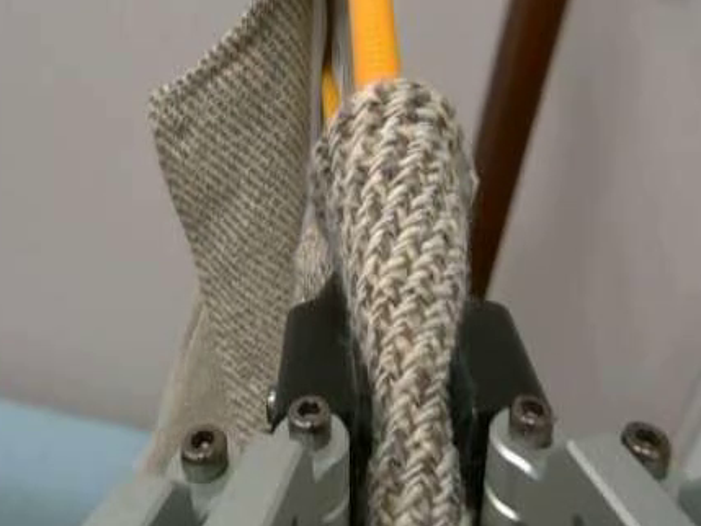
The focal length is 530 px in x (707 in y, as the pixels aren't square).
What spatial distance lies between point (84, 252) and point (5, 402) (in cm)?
22.8

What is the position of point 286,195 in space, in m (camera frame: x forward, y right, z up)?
(0.177, -0.021, 0.017)

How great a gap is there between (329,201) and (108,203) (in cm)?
59.6

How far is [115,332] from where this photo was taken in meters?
0.701

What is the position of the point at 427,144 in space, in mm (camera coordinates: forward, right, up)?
(121, 17, 20)

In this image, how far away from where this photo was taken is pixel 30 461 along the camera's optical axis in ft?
2.173

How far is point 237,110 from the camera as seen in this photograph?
17.0 centimetres

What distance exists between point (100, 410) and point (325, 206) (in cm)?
72.6

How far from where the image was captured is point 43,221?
2.132ft

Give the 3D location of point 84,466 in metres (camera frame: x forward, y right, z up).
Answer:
(0.678, -0.352, -0.201)

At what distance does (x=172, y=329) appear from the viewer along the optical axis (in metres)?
0.700

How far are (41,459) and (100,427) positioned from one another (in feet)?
0.279

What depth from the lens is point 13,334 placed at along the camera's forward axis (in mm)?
700

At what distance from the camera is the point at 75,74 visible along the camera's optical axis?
1.954ft

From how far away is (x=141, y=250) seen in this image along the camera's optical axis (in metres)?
0.665

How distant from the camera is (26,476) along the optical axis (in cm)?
64.7

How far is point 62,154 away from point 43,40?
97mm

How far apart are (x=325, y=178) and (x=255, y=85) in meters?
0.054
